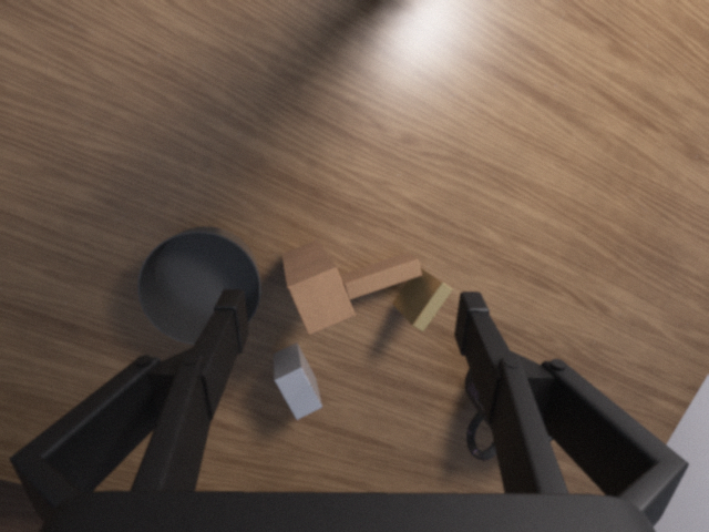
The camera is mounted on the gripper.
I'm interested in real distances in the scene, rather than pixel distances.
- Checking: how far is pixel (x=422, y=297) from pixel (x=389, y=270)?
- 0.04 m.
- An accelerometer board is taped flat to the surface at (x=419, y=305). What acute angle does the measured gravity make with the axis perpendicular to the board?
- 89°.
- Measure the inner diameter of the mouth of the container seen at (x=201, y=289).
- 0.10 m.
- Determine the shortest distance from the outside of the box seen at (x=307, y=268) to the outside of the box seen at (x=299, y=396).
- 0.06 m.
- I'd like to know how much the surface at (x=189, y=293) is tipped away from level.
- 0°.
